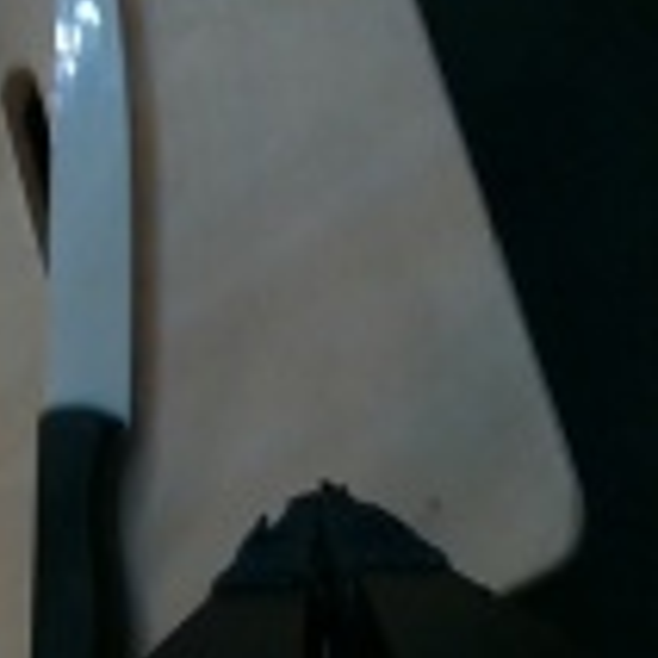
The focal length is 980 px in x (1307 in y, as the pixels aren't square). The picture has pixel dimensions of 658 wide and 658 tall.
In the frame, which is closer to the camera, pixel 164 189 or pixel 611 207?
pixel 164 189

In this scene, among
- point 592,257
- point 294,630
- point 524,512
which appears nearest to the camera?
point 294,630

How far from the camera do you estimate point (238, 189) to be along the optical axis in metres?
0.175

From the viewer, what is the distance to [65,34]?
179 mm

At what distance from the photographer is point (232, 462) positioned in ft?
0.552

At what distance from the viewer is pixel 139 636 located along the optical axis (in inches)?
6.58

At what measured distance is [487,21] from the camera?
27.5 centimetres

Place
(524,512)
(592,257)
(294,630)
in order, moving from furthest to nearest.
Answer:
(592,257) → (524,512) → (294,630)

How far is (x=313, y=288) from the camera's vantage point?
0.557ft

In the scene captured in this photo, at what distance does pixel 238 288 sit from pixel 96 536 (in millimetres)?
41

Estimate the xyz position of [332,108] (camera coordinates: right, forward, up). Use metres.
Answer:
(0.000, 0.173, 0.028)

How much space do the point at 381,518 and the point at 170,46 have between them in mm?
85

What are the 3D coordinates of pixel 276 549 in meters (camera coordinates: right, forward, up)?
(-0.007, 0.121, -0.021)

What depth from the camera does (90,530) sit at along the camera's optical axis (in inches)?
6.49

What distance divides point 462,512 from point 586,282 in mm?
113

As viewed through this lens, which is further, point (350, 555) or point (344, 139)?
point (344, 139)

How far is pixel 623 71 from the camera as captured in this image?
0.264 m

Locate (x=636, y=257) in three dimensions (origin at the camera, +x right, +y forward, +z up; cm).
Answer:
(7.8, 25.6, 1.3)

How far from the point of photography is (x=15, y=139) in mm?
187

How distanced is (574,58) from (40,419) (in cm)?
16.4

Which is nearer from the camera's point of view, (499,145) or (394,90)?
(394,90)

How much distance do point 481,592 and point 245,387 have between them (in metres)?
0.072
